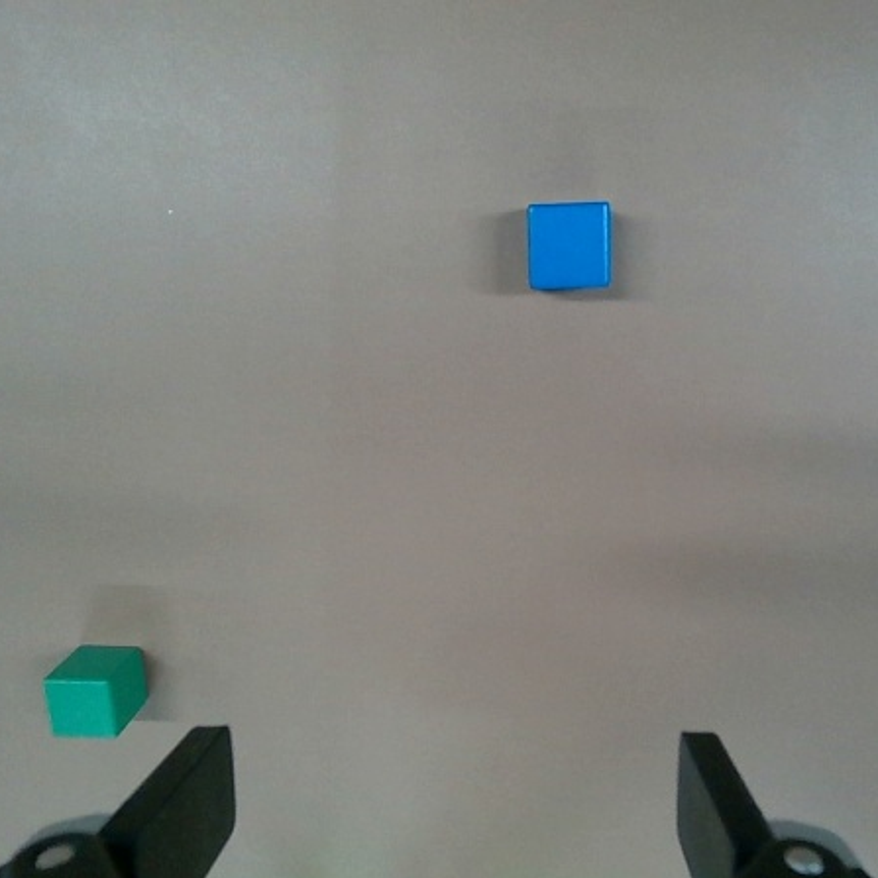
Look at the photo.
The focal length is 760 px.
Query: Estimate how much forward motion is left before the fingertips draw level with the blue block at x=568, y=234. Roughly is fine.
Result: 31 cm forward.
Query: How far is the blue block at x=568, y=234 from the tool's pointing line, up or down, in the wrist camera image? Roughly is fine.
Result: Go 17 cm up.
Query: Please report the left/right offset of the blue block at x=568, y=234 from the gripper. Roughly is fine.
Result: Looks like 5 cm right.
